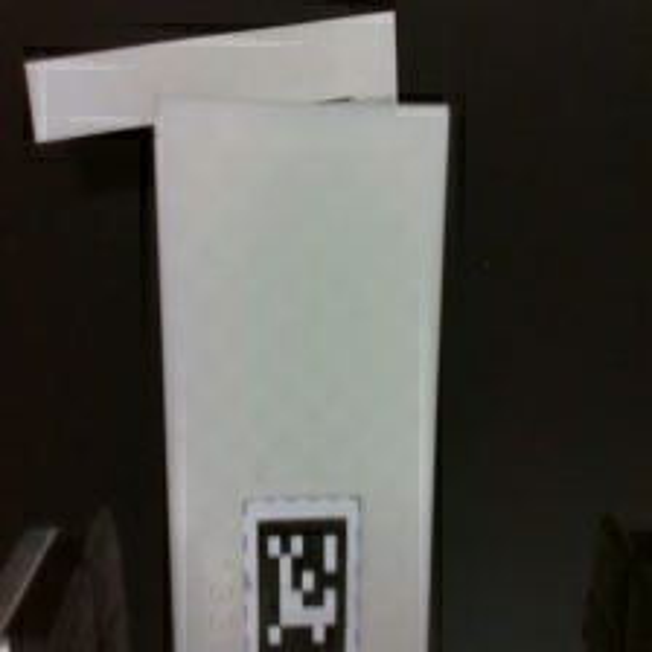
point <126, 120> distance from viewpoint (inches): 8.7
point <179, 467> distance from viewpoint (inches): 3.8
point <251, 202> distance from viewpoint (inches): 3.6
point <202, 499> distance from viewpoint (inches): 3.9
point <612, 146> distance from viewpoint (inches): 10.4
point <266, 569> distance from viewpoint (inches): 4.0
